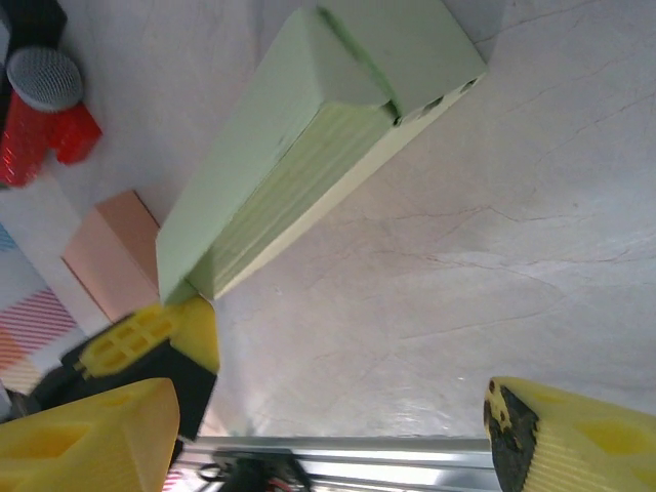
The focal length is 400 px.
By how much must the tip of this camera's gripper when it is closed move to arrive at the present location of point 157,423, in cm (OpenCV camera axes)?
(-3.6, 0.2, -0.9)

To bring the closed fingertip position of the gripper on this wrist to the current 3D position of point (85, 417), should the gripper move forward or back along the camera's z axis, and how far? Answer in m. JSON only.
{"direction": "back", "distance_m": 0.021}

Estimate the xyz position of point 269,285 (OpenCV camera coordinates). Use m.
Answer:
(-0.047, 0.033, 0.348)

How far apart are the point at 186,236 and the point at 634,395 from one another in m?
0.25

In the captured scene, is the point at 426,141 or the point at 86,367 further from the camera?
the point at 426,141

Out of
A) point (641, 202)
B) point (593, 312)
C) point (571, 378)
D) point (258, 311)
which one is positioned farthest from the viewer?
point (258, 311)

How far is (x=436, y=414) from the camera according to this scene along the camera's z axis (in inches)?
12.21

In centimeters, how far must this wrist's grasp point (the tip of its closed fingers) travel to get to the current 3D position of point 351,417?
30.7

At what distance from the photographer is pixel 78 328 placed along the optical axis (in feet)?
2.38

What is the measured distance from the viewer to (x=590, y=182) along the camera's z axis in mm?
184

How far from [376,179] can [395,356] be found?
0.456 ft

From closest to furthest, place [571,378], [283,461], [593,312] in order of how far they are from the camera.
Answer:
[593,312]
[571,378]
[283,461]

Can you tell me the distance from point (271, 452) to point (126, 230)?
32.4 centimetres

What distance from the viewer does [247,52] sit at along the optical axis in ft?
0.82

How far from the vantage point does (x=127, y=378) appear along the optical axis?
16.9 cm

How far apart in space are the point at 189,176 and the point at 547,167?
0.872ft

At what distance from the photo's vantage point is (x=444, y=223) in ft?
0.76

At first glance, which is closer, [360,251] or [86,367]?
[86,367]

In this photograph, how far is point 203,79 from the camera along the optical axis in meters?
0.28

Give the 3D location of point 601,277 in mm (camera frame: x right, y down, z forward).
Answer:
(139, 15, 200)

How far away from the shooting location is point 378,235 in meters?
0.26

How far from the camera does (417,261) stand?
25.5 centimetres

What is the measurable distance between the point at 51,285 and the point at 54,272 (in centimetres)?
5.5

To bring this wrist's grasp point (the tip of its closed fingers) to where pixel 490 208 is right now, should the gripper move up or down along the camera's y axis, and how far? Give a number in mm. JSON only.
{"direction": "up", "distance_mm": 56}

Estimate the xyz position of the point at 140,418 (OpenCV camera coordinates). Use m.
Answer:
(-0.035, 0.033, 0.077)

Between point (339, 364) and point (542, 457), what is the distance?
28.5 cm

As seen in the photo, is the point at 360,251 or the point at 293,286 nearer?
the point at 360,251
